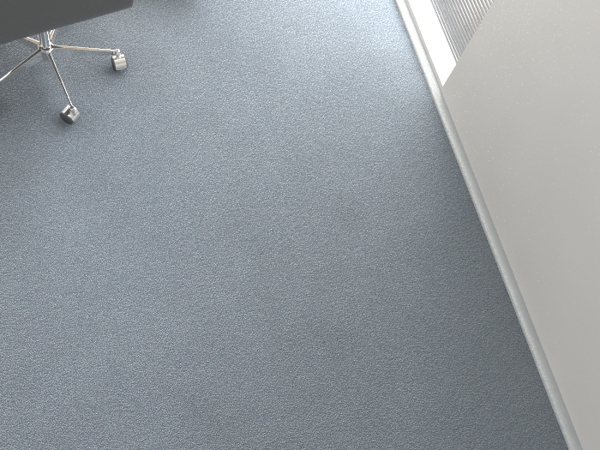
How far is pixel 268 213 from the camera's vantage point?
2.72 m

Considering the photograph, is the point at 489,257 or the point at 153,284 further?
the point at 489,257

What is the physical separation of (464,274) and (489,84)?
2.23 ft

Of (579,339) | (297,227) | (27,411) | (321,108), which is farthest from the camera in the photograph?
(321,108)

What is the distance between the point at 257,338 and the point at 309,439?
0.36 m

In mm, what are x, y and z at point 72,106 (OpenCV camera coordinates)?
(-811, -421, 2658)

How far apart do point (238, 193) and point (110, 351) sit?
725 mm

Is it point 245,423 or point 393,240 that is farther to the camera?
point 393,240

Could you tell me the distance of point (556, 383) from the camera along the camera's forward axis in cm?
261

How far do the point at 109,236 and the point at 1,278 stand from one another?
1.23 ft

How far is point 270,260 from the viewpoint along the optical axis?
264 cm

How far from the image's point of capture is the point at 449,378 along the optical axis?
2.58 metres

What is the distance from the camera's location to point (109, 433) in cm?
229

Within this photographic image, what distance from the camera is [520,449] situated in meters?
2.52

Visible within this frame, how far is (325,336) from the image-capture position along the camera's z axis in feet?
8.39

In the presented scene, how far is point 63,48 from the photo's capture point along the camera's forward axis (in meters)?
2.72

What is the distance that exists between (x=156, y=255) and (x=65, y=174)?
0.44 m

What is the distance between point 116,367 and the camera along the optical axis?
2379mm

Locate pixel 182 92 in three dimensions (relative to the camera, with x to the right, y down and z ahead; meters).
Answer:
(-0.45, -0.51, 2.87)

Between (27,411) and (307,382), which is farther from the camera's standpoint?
(307,382)

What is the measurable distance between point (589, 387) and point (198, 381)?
122cm

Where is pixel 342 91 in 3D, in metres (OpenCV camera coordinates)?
(0.17, -0.53, 3.01)

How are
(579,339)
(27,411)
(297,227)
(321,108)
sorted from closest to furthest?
(27,411)
(579,339)
(297,227)
(321,108)
